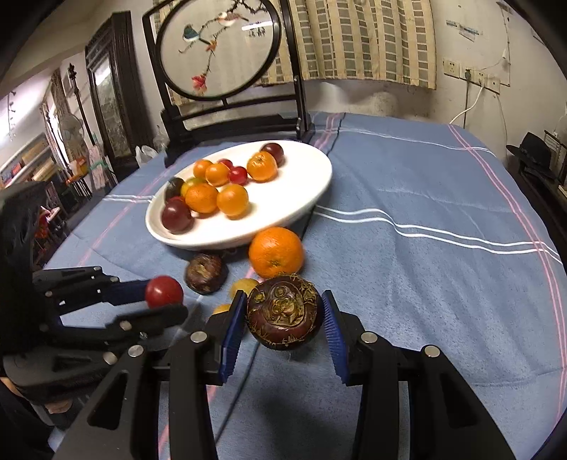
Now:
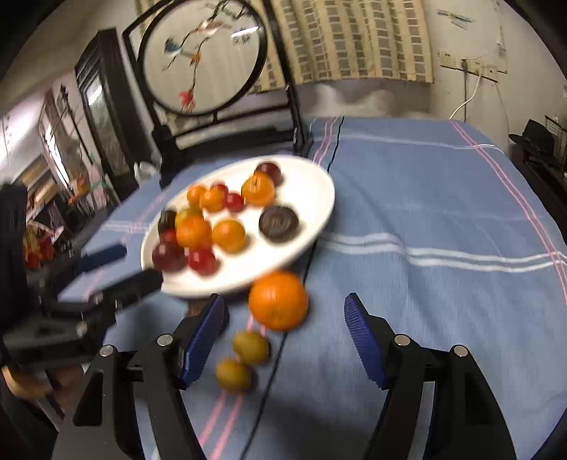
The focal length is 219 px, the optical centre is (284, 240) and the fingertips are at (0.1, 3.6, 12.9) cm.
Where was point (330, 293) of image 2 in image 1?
[323, 253]
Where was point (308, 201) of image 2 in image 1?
[307, 178]
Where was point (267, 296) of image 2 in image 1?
[267, 242]
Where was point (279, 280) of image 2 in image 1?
[279, 231]
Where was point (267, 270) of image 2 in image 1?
[267, 226]
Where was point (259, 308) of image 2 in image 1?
[259, 255]
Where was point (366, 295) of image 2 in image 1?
[356, 258]
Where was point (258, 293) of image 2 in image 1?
[258, 242]
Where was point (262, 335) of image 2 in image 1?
[259, 282]
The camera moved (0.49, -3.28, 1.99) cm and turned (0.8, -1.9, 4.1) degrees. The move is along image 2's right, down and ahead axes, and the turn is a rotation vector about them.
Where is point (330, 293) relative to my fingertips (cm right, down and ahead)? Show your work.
Same point in image 1: (323, 253)
Lens distortion: small
With the camera's turn undone = (323, 253) rotated by (-0.8, 1.9, -4.1) degrees = (332, 253)
Shift in y = 253 − 293 = -40 px
Pixels from centre = 253 − 240 = 13 px
Depth = (focal length × move down − pixels from centre × move ahead) / shift = (219 × (-3.28) − 13 × 1.99) / (-40) = (-718.32 − 25.87) / (-40) = -744.19 / (-40) = 18.6 cm
Right of the camera ≈ 4.0 cm
Down from the camera ≈ 4.7 cm
From the fingertips = (right, down, depth) − fingertips = (4.0, 4.7, 18.6) − (0.1, 3.6, 12.9) = (3.9, 1.1, 5.7) cm
Would closing now pinch that exact spot? no
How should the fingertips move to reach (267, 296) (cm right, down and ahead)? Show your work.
Same point in image 1: (267, 242)
Lens distortion: small
With the camera's turn undone = (267, 242) rotated by (-0.8, 1.9, -4.1) degrees = (275, 246)
Shift in y = 246 − 296 = -50 px
Pixels from centre = 246 − 240 = 6 px
Depth = (focal length × move down − pixels from centre × move ahead) / shift = (219 × (-3.28) − 6 × 1.99) / (-50) = (-718.32 − 11.94) / (-50) = -730.26 / (-50) = 14.6 cm
Right of the camera = (x − centre x) × depth / focal length = (267 − 284) × 14.6 / 219 = -1.1 cm
Down from the camera = (y − centre y) × depth / focal length = (296 − 240) × 14.6 / 219 = 3.7 cm
From the fingertips = (right, down, depth) − fingertips = (-1.1, 3.7, 14.6) − (0.1, 3.6, 12.9) = (-1.2, 0.1, 1.7) cm
Would closing now pinch that exact spot? no
